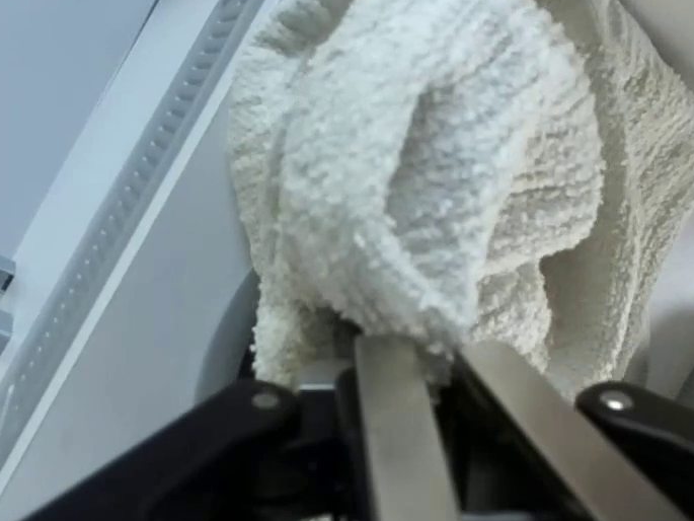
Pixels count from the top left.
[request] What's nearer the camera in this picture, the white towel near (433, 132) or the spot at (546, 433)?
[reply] The spot at (546, 433) is nearer.
